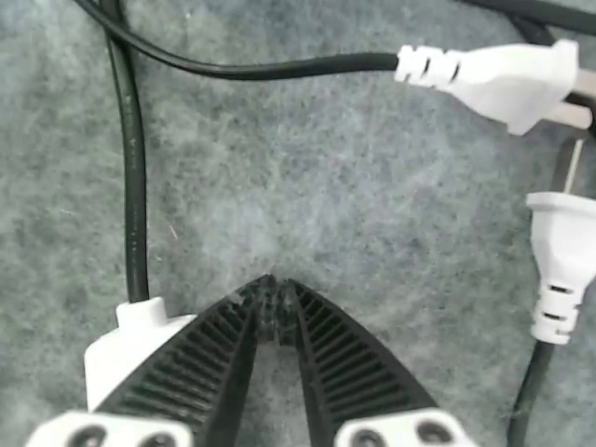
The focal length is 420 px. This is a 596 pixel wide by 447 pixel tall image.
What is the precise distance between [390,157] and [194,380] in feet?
0.24

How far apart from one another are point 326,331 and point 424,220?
0.04 metres

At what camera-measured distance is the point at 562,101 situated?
0.11 metres

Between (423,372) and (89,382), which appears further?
(423,372)

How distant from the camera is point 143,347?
0.337 ft

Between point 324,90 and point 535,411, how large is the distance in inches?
4.34

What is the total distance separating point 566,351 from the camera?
0.398 feet

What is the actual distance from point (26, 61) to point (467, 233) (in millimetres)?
130

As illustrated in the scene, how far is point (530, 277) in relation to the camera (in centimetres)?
12.0

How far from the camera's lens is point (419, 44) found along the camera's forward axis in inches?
4.50

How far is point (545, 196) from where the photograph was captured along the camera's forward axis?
112 mm

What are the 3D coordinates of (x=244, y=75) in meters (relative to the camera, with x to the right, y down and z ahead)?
(-0.017, -0.039, 0.112)

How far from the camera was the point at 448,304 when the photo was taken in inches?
4.73

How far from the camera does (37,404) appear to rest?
120 mm

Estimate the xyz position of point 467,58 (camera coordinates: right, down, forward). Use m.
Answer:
(0.038, -0.040, 0.102)

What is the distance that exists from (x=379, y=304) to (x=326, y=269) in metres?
0.02

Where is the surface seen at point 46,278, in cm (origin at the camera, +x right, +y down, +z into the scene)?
(-7.3, 1.5, 11.8)

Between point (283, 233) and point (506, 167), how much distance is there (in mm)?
65

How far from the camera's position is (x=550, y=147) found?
11.7 centimetres
